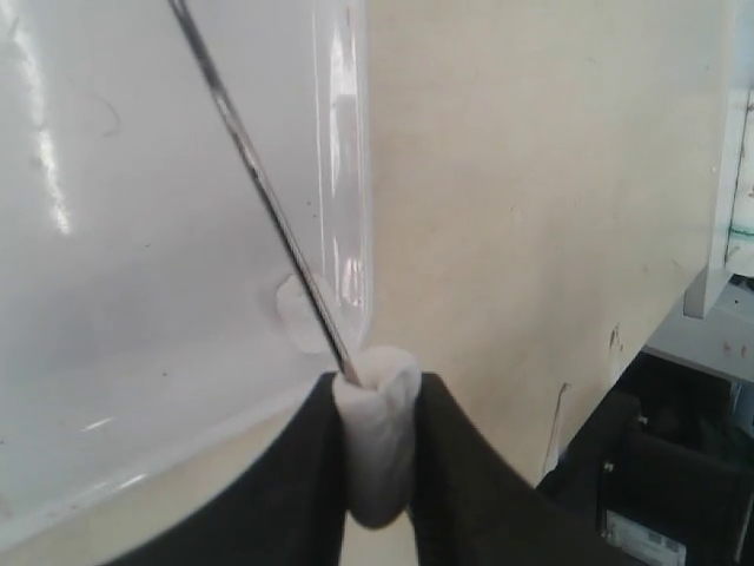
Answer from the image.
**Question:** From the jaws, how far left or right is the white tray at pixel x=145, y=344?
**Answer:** Left 7 centimeters.

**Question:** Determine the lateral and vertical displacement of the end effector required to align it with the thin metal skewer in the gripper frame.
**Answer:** Left 4 centimeters / up 3 centimeters.

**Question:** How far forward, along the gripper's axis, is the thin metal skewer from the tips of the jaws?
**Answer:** 9 centimeters.

